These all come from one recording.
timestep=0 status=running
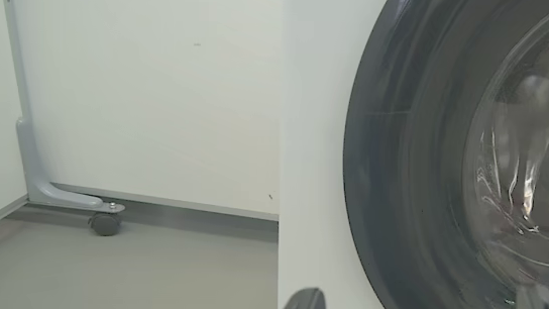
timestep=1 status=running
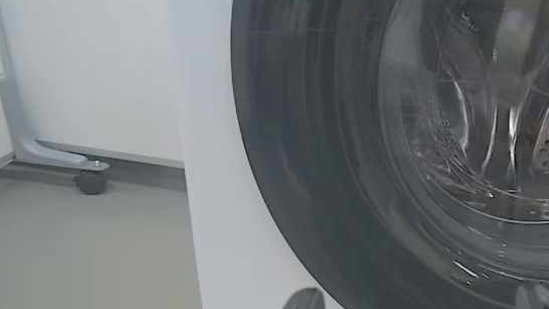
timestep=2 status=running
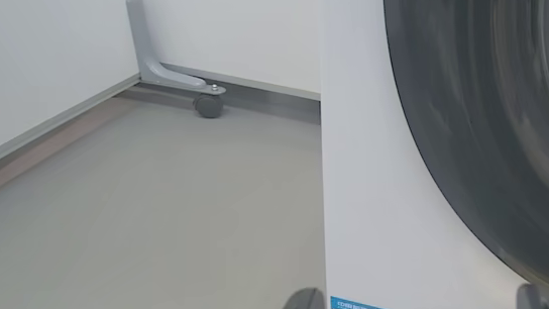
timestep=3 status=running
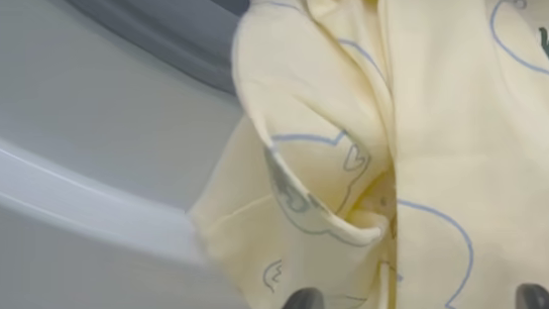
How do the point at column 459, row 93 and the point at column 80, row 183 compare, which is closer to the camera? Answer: Pretty sure it's the point at column 459, row 93.
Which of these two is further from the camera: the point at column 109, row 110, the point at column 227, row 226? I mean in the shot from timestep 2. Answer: The point at column 109, row 110, by depth.
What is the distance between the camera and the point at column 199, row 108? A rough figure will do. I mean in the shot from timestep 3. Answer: Roughly 19 centimeters.
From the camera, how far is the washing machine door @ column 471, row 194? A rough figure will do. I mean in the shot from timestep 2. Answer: 33 centimeters or so.
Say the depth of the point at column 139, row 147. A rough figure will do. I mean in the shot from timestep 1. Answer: The point at column 139, row 147 sits about 109 centimeters away.
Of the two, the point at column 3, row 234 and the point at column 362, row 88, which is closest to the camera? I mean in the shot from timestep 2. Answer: The closer one is the point at column 362, row 88.
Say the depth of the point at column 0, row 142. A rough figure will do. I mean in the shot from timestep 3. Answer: The point at column 0, row 142 sits about 19 centimeters away.
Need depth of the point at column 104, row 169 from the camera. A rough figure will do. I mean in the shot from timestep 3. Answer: Looks like 20 centimeters.
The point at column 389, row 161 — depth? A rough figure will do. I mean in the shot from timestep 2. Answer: 36 centimeters or so.
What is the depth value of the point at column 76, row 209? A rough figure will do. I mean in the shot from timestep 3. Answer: The camera is 20 centimeters from the point at column 76, row 209.
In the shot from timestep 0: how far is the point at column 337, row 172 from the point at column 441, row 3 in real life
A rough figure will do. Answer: About 14 centimeters.
